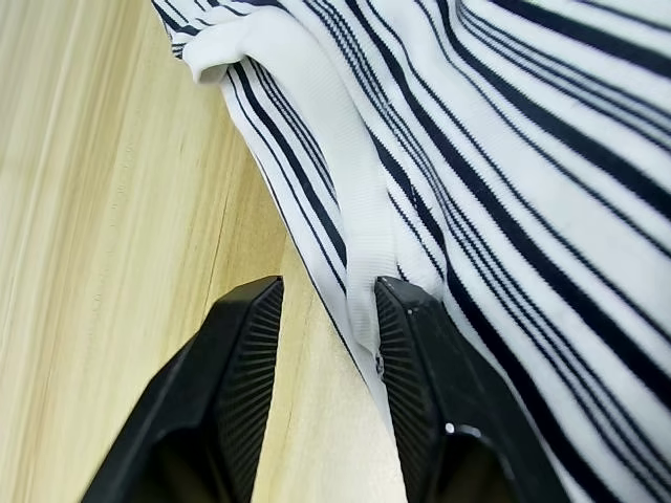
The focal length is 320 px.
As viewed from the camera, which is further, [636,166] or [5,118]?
[5,118]

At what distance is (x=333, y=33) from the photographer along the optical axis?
11.5cm

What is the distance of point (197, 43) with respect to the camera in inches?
5.52

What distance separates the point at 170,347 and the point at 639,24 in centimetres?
20.3

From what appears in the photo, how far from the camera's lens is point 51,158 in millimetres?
255

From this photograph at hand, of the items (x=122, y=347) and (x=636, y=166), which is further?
(x=122, y=347)

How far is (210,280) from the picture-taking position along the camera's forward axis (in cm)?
15.6

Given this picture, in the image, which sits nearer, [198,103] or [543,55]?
[543,55]

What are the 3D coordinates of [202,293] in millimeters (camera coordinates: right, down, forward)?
(-67, 12, 157)

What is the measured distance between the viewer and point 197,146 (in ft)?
0.553

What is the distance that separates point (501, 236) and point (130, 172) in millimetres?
209

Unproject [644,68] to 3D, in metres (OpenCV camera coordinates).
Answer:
(0.066, -0.043, 0.066)

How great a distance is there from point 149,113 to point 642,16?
22.2 centimetres

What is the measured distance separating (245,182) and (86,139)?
166 millimetres

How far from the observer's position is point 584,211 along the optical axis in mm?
72

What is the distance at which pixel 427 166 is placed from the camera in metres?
0.095

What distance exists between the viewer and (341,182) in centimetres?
10.7
